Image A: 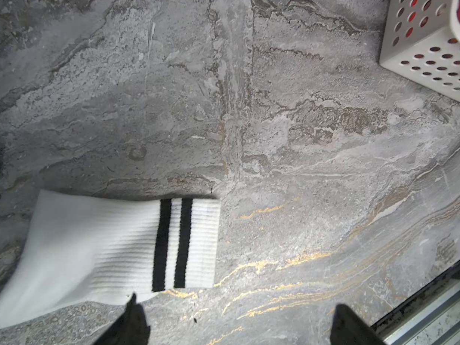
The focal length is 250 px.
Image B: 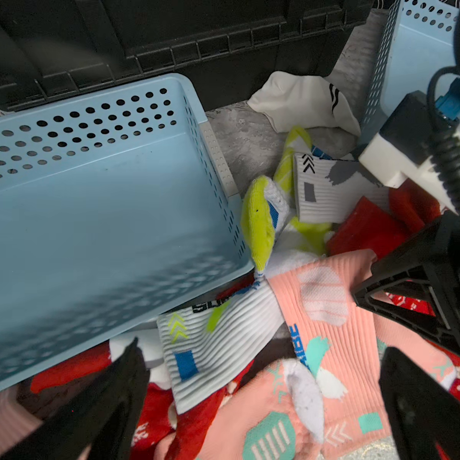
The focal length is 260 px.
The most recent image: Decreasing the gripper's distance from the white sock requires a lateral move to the right.
